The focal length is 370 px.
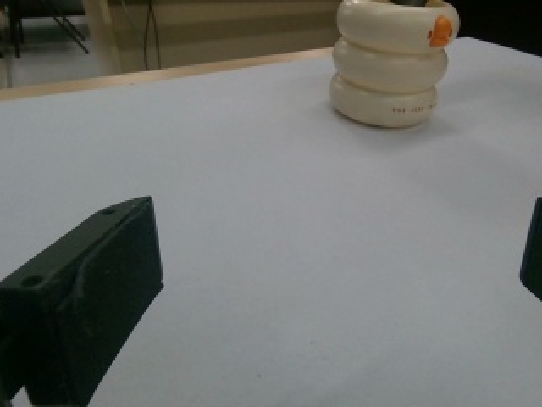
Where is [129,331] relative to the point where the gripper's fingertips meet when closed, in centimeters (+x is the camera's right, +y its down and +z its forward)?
(-5.1, 2.2, -2.8)

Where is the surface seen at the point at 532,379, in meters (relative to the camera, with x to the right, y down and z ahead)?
(0.106, 0.071, 0.140)

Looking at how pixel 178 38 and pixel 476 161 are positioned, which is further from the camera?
pixel 178 38

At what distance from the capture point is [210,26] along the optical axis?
147.6 centimetres

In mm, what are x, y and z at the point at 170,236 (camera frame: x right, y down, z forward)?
(-55, 18, 207)

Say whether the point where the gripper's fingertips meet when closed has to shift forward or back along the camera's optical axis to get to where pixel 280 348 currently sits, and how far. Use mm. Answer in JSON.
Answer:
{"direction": "forward", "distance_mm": 42}

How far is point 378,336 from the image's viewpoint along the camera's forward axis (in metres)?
0.157

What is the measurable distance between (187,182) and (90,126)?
0.122 m

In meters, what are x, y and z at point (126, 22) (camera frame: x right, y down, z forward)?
(-0.522, -0.656, 1.369)

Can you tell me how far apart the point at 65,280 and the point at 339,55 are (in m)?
0.304

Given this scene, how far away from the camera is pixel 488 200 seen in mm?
237

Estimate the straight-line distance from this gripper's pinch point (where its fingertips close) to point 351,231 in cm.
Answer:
10.4

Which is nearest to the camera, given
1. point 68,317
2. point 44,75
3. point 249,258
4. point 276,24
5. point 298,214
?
point 68,317

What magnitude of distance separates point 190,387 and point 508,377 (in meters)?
0.127

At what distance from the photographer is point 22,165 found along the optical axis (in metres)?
0.261

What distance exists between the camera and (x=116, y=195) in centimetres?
23.6

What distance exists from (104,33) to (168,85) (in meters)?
1.286

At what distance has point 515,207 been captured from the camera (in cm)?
23.1

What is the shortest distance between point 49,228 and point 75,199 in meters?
0.027

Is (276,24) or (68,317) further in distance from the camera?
(276,24)

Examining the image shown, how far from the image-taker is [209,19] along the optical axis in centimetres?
146.0

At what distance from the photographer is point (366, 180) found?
0.837 feet

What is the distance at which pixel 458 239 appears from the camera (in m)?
0.206

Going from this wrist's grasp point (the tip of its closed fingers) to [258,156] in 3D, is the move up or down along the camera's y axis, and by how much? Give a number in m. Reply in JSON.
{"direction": "up", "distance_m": 0.042}

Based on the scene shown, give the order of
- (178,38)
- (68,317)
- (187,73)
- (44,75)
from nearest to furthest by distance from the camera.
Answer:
(68,317), (187,73), (178,38), (44,75)

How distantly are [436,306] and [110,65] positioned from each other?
1639mm

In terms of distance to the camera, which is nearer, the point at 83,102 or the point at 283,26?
the point at 83,102
